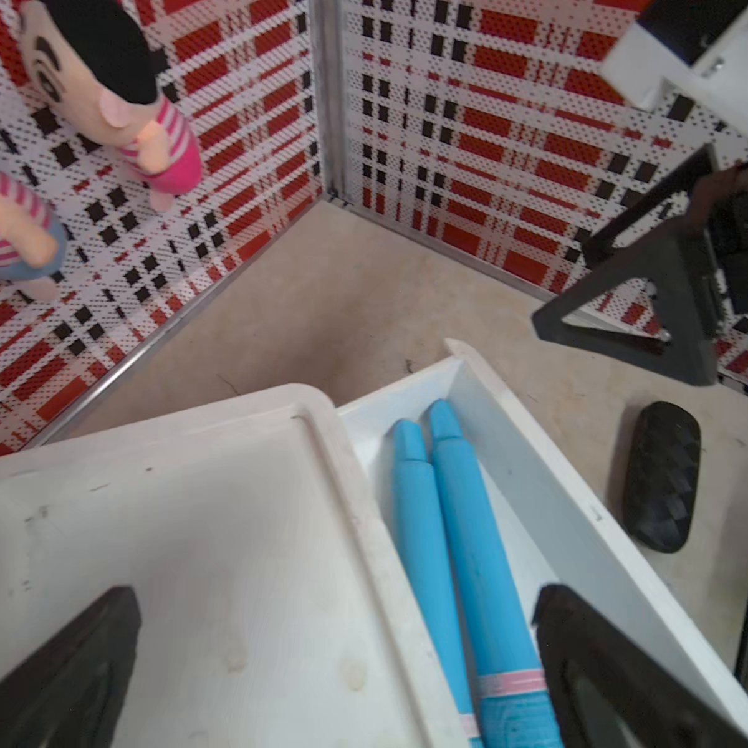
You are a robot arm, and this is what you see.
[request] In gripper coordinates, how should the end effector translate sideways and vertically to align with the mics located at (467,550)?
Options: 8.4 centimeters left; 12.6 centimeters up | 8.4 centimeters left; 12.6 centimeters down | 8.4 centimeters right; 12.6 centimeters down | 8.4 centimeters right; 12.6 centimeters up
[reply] 8.4 centimeters right; 12.6 centimeters down
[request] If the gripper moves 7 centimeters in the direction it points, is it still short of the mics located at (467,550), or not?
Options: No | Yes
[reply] Yes
